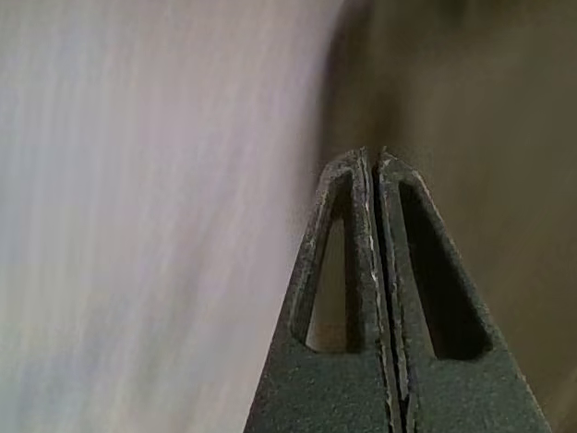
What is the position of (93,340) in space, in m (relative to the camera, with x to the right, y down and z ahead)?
(-0.052, 0.033, 0.164)

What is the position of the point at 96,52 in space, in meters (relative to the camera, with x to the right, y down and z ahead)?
(-0.047, -0.040, 0.148)

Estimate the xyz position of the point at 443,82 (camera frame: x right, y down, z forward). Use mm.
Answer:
(49, -42, 184)

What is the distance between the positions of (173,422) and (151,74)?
100 mm

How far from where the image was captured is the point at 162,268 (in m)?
0.166

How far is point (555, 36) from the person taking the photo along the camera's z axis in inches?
7.48

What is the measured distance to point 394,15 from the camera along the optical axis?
0.550 ft

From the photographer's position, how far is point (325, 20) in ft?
0.530

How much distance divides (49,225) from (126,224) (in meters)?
0.019

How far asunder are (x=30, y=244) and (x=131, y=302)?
0.030 m

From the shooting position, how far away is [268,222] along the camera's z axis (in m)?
0.172

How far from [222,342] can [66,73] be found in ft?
0.280

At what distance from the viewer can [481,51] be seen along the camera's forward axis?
0.599ft

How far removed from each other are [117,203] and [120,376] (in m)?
0.049

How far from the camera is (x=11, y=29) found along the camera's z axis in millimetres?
141

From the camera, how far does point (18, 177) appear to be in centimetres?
14.9

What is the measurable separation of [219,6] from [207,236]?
0.062 meters

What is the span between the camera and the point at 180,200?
16.3cm
